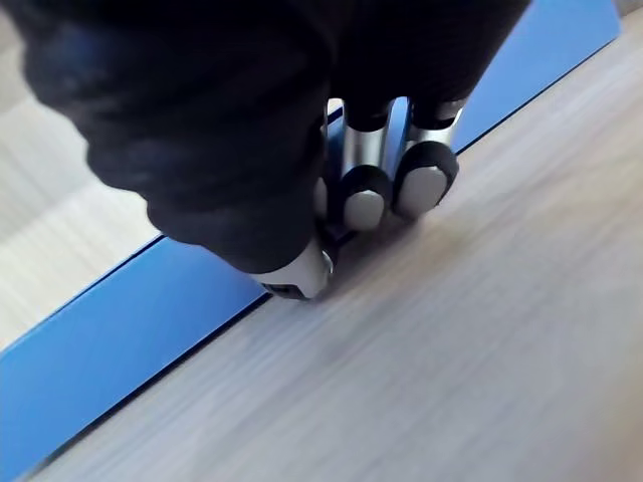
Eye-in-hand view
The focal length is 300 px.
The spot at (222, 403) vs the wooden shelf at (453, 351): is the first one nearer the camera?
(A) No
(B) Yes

A

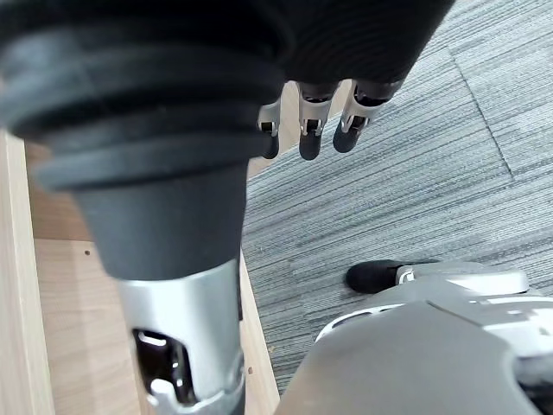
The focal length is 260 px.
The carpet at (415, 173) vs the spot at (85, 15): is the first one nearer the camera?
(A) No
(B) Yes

A

